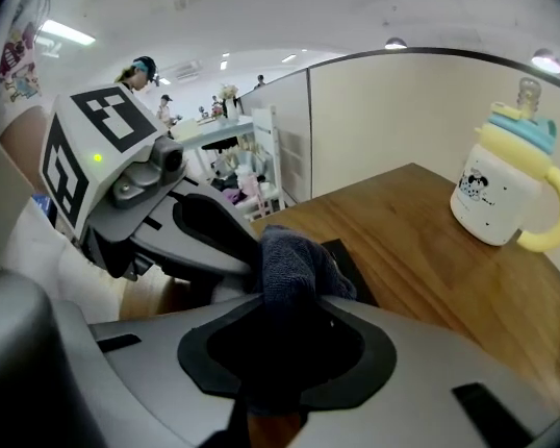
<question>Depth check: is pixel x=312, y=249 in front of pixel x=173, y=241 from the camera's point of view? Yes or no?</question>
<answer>No</answer>
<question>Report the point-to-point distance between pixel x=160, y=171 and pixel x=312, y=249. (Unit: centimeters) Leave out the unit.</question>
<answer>12.7</answer>
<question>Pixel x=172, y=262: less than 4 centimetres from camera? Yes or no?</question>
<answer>No</answer>
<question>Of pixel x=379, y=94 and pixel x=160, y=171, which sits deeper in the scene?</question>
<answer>pixel x=379, y=94</answer>
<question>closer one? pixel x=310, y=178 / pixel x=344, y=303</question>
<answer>pixel x=344, y=303</answer>
